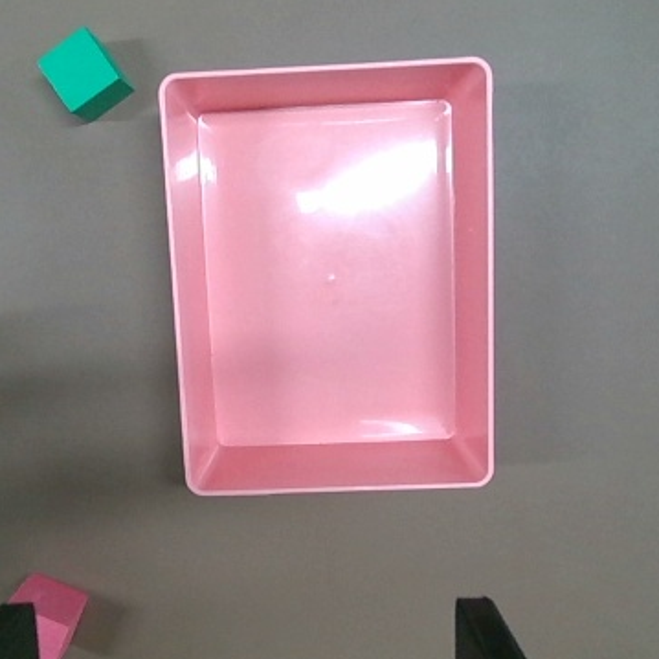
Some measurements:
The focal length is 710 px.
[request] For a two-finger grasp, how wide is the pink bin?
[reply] 0.248 meters.
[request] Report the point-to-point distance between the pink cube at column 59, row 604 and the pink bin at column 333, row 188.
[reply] 0.463 meters.
